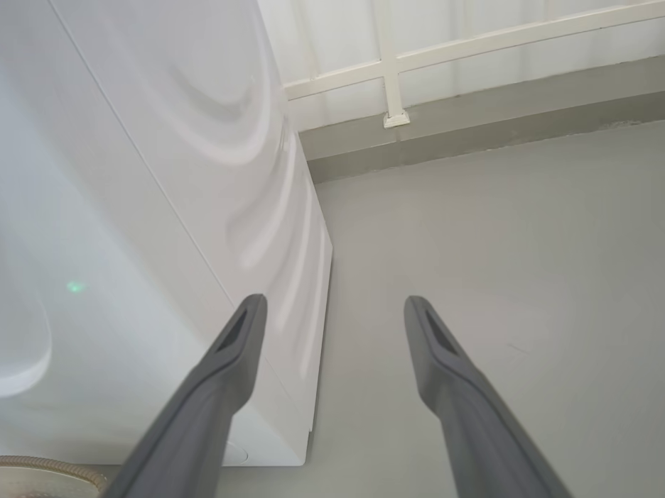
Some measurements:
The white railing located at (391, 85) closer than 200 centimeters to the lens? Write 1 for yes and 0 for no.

1

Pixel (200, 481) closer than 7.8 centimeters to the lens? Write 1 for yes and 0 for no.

1

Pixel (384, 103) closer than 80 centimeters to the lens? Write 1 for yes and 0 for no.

0

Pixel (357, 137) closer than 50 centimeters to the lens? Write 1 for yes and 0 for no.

0

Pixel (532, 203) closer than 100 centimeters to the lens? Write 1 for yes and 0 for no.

1

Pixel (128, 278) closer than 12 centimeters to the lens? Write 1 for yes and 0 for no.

0

